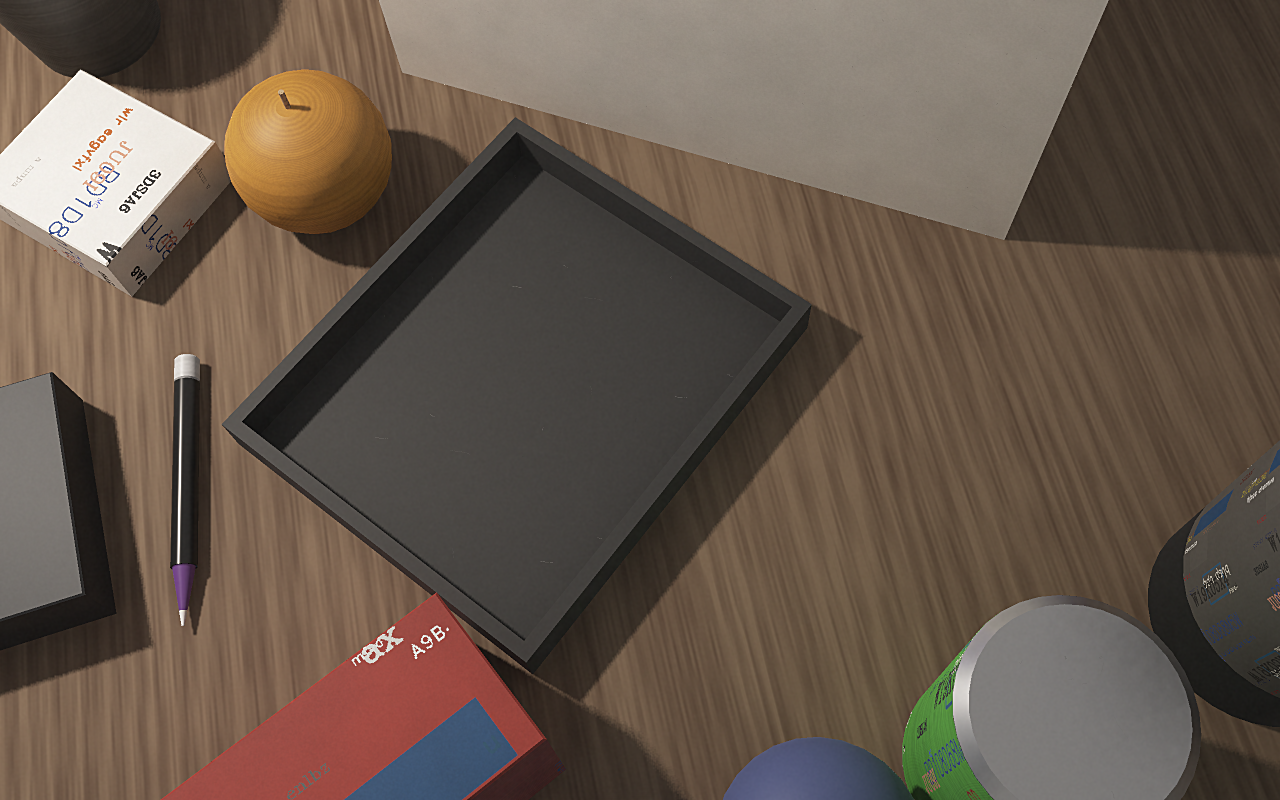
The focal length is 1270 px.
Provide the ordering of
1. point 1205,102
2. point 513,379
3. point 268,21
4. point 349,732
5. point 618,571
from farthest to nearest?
point 268,21 > point 1205,102 > point 513,379 > point 618,571 > point 349,732

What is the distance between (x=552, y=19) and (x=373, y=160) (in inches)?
3.88

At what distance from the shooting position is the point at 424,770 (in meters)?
0.417

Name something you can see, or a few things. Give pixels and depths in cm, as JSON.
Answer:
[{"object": "pen", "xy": [185, 478], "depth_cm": 53.1}]

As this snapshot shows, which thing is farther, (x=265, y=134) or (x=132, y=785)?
(x=265, y=134)

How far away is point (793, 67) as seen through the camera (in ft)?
1.703

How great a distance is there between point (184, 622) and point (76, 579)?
4.4cm

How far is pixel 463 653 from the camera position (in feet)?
1.420

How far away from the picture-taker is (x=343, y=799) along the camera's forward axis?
415 millimetres

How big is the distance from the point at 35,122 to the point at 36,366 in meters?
0.115

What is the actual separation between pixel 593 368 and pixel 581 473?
4.9 cm

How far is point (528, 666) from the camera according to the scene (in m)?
0.489

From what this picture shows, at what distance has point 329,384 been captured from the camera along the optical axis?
0.554 meters

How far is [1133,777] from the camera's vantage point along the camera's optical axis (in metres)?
0.373

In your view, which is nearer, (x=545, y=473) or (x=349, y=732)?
(x=349, y=732)

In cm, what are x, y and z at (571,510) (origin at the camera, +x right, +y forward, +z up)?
(-2.8, 52.6, -4.6)

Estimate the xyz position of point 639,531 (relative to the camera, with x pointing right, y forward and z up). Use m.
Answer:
(0.000, 0.514, -0.053)

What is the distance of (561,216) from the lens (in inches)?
23.00
